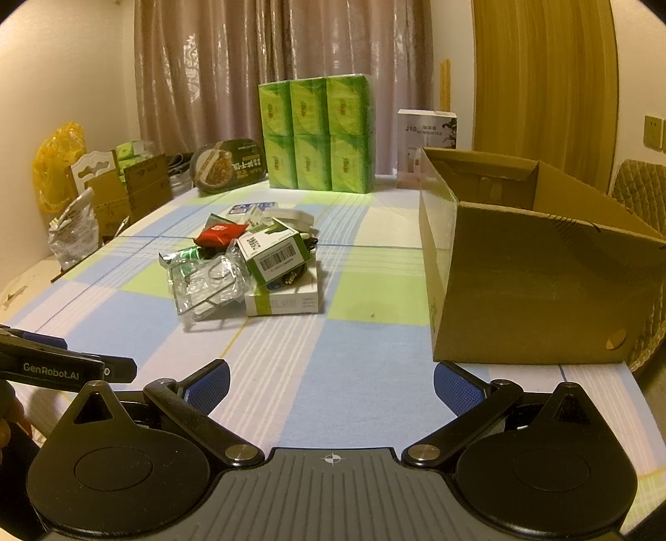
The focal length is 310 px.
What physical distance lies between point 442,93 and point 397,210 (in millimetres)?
787

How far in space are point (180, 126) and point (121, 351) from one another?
1.877 metres

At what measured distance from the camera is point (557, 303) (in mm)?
187

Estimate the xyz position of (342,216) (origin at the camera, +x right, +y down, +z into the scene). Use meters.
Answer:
(0.020, -0.124, 0.534)

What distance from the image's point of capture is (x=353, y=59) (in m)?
1.272

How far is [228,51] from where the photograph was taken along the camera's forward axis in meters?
1.278

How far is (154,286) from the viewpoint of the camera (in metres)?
0.360

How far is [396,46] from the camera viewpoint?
117.1 centimetres

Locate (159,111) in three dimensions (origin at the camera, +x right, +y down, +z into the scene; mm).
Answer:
(-1119, -1145, 1562)

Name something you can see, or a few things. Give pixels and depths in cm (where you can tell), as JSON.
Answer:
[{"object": "padded chair", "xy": [641, 192]}, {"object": "dark oval food tub", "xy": [229, 165], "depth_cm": 71.0}, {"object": "open cardboard box", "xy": [529, 266], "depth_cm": 17.9}, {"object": "flat white box", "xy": [283, 302], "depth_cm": 29.4}, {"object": "white humidifier box", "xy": [425, 142]}, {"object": "red packet", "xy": [221, 233], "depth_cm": 33.3}]

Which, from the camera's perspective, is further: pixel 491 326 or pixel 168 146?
pixel 168 146

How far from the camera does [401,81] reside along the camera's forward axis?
1268mm

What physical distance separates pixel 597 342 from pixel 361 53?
162.4 centimetres

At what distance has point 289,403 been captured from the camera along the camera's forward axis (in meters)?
0.211

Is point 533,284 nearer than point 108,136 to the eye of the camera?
Yes

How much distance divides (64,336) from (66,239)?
3.314 feet

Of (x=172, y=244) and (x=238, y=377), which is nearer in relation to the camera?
(x=238, y=377)

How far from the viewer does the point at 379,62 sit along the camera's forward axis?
1254 millimetres
